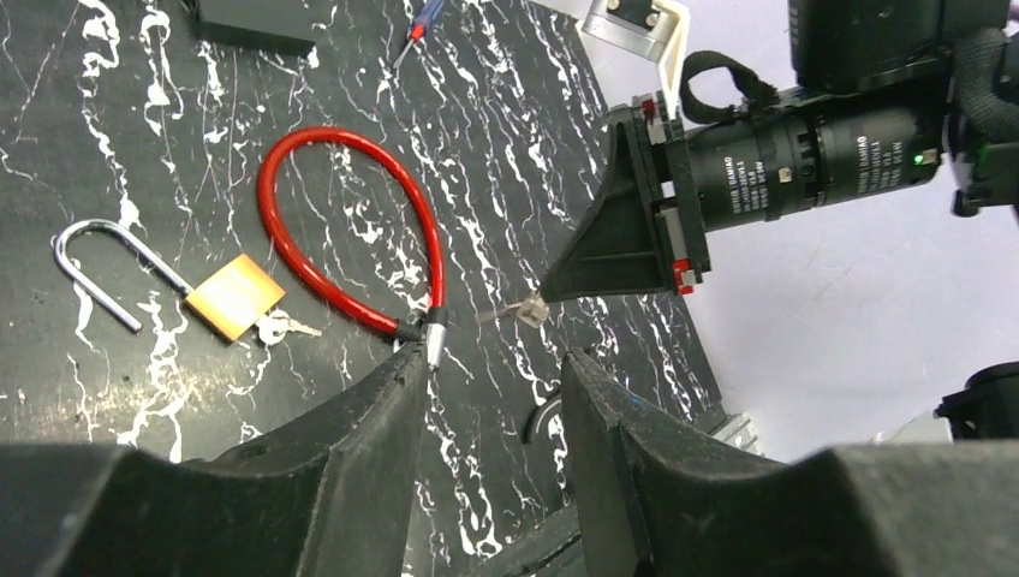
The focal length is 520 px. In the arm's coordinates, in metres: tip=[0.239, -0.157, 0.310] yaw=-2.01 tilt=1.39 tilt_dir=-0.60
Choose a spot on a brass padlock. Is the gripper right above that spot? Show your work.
Brass padlock: at (234, 297)
Where the gripper would land: (220, 464)
Gap right in the image ≈ -0.020 m, ignoring height (the point only appears right of the landing spot because of the viewpoint)
Gap up in the image ≈ 0.115 m
Image right, in the arm's axes = (cos(yaw), sin(yaw)) = (cos(-2.01), sin(-2.01)) = (-0.425, -0.905)
Image up, in the arm's axes = (-sin(yaw), cos(yaw)) = (0.905, -0.425)
Move = gap right · image right + gap up · image up = -0.020 · (-0.425, -0.905) + 0.115 · (0.905, -0.425) = (0.113, -0.031) m
New position = tip + move = (0.239, -0.157) + (0.113, -0.031) = (0.352, -0.188) m
Length of the move = √(0.113² + (-0.031)²) = 0.117 m
Lined up (within 0.02 m)? 0.117 ≥ 0.02, so no
